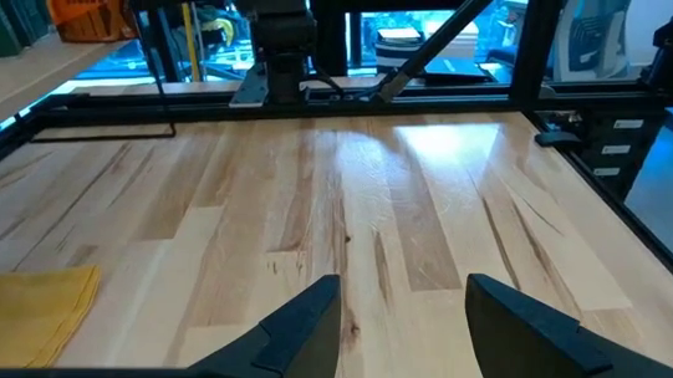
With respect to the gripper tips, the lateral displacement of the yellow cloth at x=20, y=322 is 26.9 centimeters to the left.
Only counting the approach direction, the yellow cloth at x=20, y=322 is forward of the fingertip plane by 16.3 centimeters.
